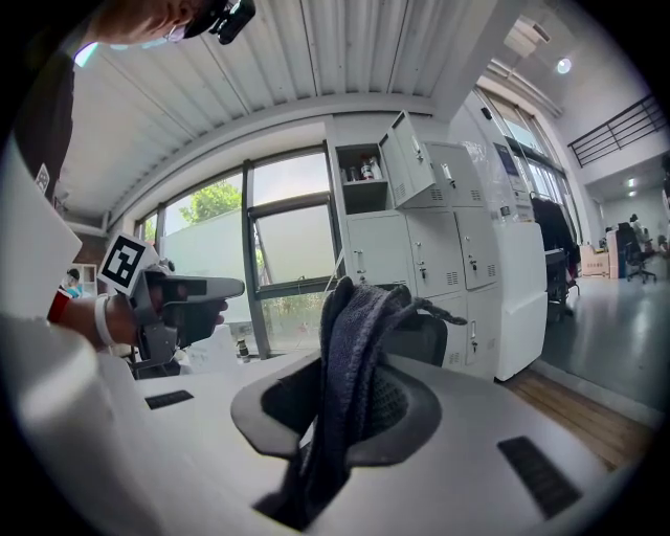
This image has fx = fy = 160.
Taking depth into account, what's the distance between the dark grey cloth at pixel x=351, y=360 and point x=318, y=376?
Measured in 3D, the distance from the dark grey cloth at pixel x=351, y=360 to point x=318, y=376 is 2.7cm.
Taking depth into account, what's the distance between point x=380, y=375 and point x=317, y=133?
Measured in 3D, the distance from point x=380, y=375 to point x=317, y=133 is 199.9cm.
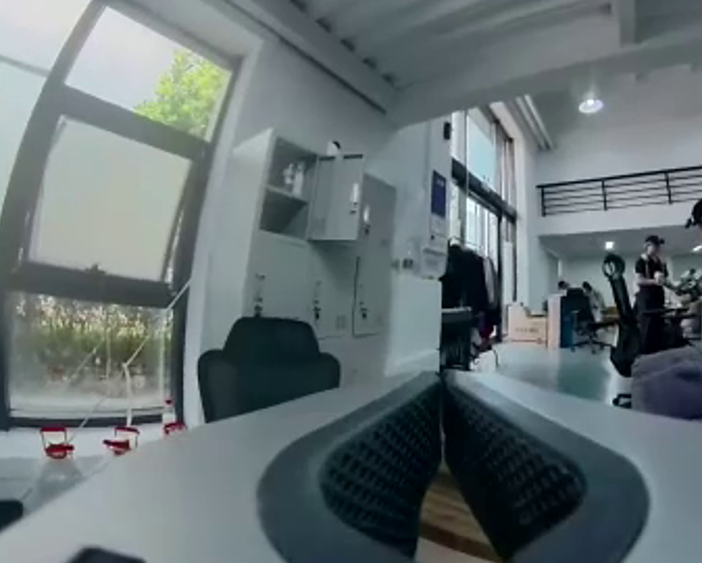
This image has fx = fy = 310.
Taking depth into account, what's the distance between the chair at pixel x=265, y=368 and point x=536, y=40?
Measured in 3D, the distance from the chair at pixel x=265, y=368 to point x=536, y=40 is 253.0cm.
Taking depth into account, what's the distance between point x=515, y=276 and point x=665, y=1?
Measured in 3D, the distance from point x=515, y=276 to point x=665, y=1 is 475.9cm.
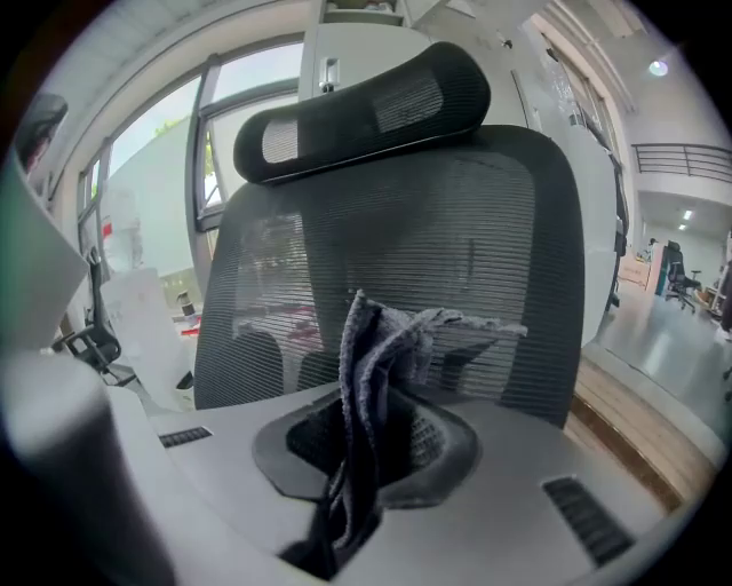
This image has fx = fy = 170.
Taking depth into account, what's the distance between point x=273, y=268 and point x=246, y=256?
Measured in 3D, the distance from point x=273, y=268 to point x=246, y=256 is 7.0cm.
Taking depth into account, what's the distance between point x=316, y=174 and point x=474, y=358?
Measured in 3D, the distance from point x=316, y=174 to point x=474, y=358 is 28.7cm.
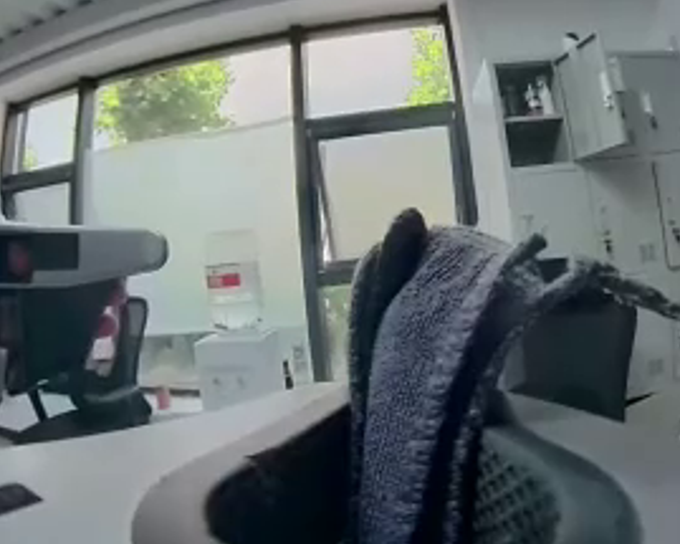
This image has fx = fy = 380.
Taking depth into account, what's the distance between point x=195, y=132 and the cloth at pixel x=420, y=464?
Measured in 3D, the distance from point x=195, y=132 to the cloth at pixel x=420, y=464 is 260.8cm.
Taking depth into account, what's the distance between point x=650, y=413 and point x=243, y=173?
Measured in 3D, the distance from point x=650, y=413 to point x=243, y=173 is 239.0cm.
